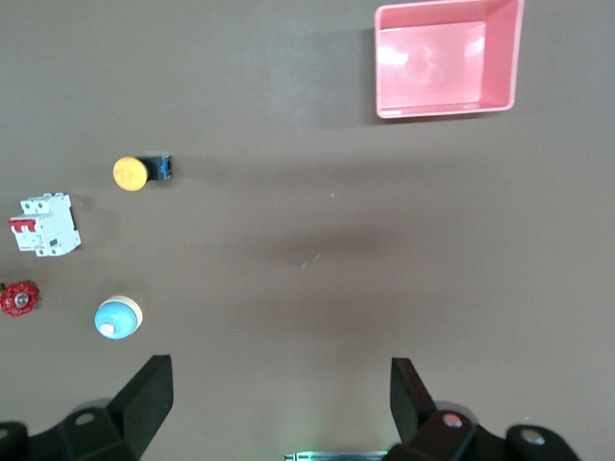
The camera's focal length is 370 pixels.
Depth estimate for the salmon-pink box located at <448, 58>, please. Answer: 44.3 centimeters.
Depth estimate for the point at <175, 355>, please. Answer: 59.4 centimeters.
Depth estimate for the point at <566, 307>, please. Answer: 54.4 centimeters.
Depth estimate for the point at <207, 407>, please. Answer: 62.6 centimeters.
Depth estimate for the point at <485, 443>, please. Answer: 10.2 centimeters.
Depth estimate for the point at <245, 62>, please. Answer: 45.4 centimeters.
